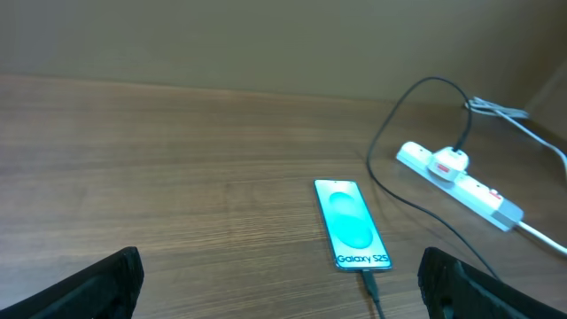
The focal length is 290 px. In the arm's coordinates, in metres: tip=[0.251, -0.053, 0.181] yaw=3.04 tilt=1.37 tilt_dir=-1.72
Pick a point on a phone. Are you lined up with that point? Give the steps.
Phone: at (357, 244)
Spot straight below the gripper: below the picture
Offset right in the picture ~ 0.132 m
Offset up in the picture ~ 0.160 m
Picture right, in the arm's axes = (cos(yaw), sin(yaw)) = (cos(3.04), sin(3.04)) = (-0.995, 0.101)
Picture up, in the arm's axes = (-sin(yaw), cos(yaw)) = (-0.101, -0.995)
Move = offset right * picture right + offset up * picture up = 0.132 * (-0.995, 0.101) + 0.160 * (-0.101, -0.995) = (-0.148, -0.146) m
Goal = tip + move = (0.251, -0.053) + (-0.148, -0.146) = (0.103, -0.199) m
Distance to move = sqrt((-0.148)**2 + (-0.146)**2) = 0.208 m
Lined up (within 0.02 m)? 0.208 >= 0.02, so no
